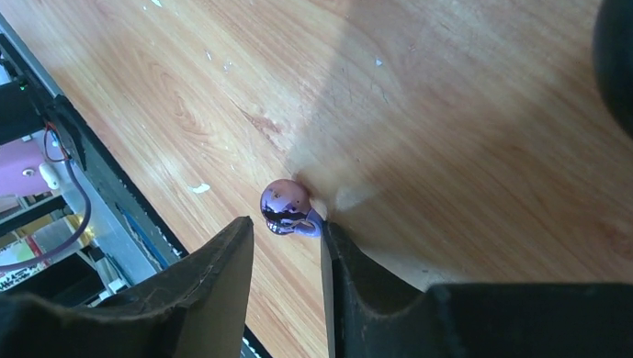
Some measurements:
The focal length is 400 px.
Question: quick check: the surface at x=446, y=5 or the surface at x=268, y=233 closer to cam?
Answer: surface at x=446, y=5

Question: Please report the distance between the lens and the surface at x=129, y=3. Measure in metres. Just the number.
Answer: 0.182

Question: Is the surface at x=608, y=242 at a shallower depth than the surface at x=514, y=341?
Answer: nope

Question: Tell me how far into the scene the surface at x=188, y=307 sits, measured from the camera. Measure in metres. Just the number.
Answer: 0.069

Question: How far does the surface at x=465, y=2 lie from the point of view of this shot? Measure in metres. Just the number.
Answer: 0.078

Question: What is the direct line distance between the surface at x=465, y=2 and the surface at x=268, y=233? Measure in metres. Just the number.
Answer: 0.142

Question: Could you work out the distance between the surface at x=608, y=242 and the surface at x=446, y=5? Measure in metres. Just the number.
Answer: 0.058

